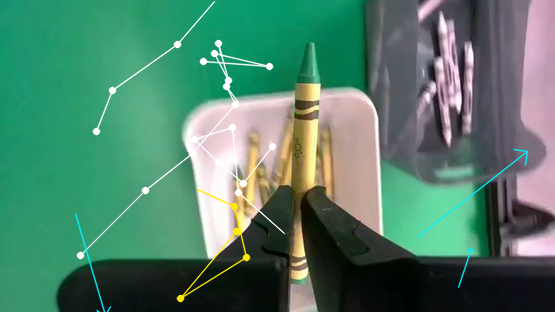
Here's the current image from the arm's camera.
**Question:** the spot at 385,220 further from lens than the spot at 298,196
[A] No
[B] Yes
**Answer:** B

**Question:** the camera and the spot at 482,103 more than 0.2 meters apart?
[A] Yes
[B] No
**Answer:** A

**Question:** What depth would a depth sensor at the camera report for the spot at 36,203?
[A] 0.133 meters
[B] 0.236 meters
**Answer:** B

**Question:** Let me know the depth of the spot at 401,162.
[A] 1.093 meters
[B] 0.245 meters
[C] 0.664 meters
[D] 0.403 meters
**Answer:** B

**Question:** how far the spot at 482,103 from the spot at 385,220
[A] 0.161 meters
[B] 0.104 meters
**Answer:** A

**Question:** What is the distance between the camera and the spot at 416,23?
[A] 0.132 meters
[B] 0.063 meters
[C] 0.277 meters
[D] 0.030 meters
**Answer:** C

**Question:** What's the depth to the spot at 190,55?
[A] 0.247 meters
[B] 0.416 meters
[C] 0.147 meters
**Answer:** A

